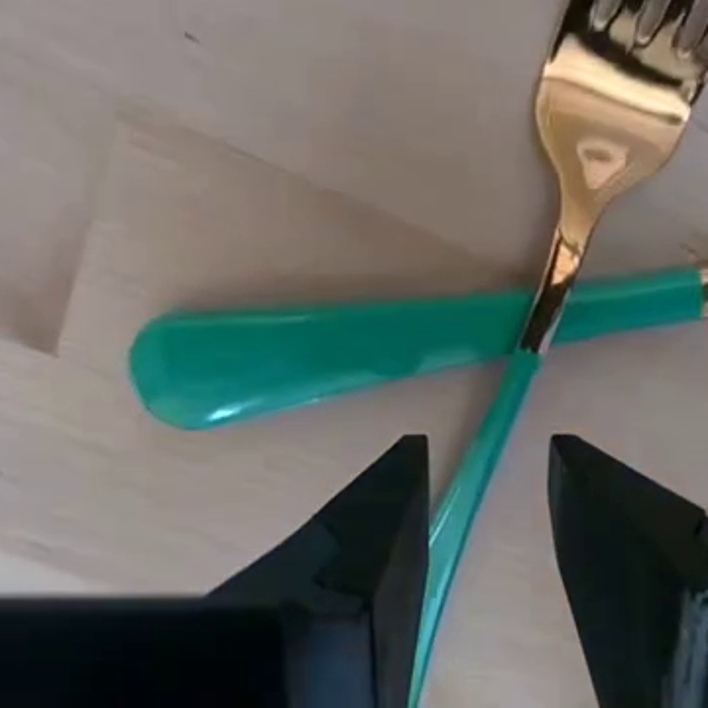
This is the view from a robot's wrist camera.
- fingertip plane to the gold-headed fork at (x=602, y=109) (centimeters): 1.9
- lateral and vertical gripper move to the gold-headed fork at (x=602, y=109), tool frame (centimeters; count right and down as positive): (1.8, -5.7)
